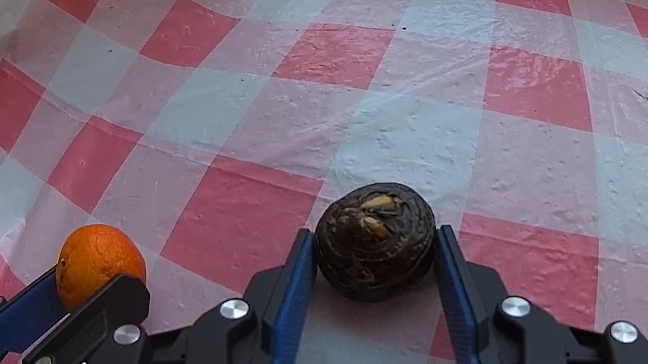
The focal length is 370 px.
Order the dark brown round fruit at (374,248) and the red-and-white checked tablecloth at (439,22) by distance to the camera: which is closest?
The dark brown round fruit.
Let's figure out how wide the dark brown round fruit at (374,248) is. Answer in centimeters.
Around 3.7 cm.
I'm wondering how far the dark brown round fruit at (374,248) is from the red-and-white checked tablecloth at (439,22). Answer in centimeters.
Around 16.1 cm.
